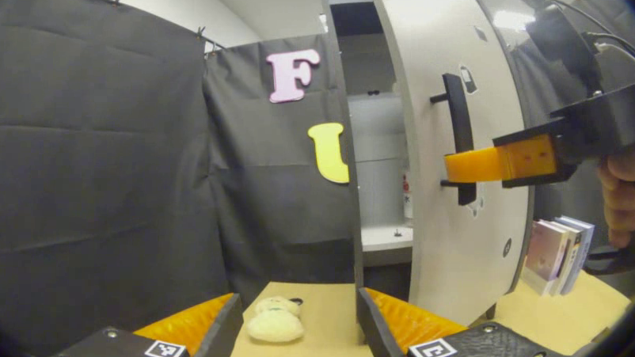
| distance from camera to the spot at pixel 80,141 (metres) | 0.618 |
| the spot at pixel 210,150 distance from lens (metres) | 1.364 |
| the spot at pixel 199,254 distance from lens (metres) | 1.174 |
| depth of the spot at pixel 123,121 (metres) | 0.815 |
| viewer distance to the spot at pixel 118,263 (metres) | 0.737 |
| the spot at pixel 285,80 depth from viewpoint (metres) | 1.350 |
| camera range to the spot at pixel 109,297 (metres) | 0.648 |
